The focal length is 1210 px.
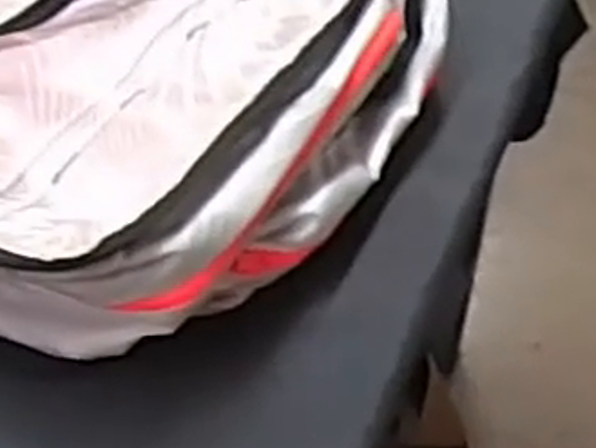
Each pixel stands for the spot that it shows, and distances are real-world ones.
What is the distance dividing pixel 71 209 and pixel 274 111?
127 millimetres

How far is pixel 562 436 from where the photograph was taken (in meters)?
1.564

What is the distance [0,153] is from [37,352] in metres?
0.101

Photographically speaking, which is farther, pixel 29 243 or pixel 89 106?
pixel 89 106

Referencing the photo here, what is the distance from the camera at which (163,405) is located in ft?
1.928

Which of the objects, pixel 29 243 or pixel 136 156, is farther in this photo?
pixel 136 156

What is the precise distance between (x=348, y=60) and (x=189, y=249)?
7.49 inches

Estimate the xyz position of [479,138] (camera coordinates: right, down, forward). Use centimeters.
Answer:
(11.5, -5.4, 78.5)

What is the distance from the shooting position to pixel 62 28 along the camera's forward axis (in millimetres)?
708

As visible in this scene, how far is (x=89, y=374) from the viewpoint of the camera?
57.4 centimetres

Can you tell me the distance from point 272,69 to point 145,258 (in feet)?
0.511

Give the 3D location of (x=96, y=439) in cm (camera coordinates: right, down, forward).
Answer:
(-9.6, 10.3, 56.6)

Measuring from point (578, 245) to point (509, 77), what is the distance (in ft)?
3.593

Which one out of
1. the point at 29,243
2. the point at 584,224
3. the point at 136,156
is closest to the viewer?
the point at 29,243

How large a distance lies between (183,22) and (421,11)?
0.561 feet

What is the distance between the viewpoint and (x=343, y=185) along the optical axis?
0.657 m

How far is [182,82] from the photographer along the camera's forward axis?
632 mm

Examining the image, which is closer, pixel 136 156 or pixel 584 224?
pixel 136 156

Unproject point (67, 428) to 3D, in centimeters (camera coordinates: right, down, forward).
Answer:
(-10.9, 9.7, 56.1)

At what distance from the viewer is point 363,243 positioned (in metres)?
0.672

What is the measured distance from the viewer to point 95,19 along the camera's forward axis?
2.330ft

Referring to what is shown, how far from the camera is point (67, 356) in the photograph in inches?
22.53

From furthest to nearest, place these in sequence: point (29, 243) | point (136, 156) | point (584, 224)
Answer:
point (584, 224), point (136, 156), point (29, 243)
